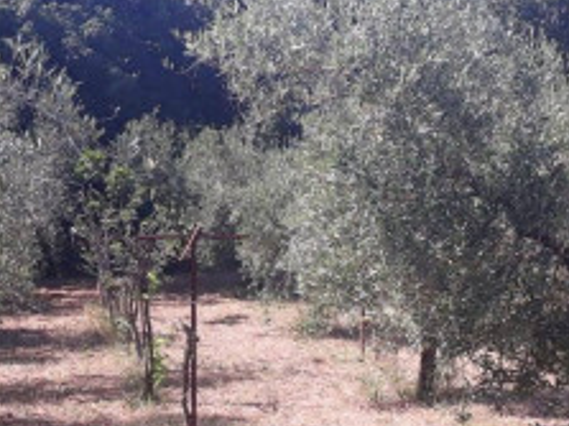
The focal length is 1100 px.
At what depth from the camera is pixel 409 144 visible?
8981 millimetres

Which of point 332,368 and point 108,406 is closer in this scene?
point 108,406

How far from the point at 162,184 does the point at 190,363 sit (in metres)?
19.7

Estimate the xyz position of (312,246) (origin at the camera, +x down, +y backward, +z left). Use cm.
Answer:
(44, -1455, -36)

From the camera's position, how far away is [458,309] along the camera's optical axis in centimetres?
883

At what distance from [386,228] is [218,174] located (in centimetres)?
2069

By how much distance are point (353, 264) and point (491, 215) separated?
6.07 feet

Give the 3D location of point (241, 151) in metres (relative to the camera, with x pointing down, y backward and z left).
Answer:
(-1.66, -30.14, 1.21)

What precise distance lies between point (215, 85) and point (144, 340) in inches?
928

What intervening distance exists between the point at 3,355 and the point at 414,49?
12841 mm

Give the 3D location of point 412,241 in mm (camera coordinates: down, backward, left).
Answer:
(233, -9016, -1025)

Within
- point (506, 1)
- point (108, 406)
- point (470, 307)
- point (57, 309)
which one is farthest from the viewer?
point (506, 1)

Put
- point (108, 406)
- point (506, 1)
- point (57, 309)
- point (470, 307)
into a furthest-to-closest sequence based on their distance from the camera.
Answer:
point (506, 1) → point (57, 309) → point (108, 406) → point (470, 307)

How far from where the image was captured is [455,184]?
29.7 feet

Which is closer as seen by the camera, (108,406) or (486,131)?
(486,131)

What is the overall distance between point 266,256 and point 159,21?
1700 centimetres

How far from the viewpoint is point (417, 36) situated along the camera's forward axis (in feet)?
30.0

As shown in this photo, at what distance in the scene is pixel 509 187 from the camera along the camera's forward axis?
899 centimetres

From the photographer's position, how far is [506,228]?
29.8ft

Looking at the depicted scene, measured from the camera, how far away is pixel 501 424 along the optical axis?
14498 millimetres

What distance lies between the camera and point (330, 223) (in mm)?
10970

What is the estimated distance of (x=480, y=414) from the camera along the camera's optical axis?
1511cm

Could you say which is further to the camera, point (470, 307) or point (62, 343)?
point (62, 343)
